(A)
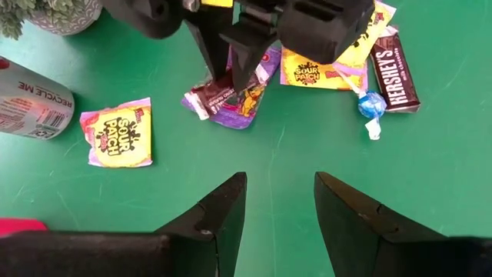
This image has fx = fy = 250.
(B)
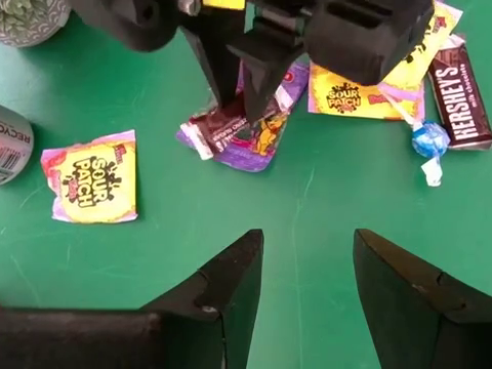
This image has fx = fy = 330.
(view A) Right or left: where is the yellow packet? Left.
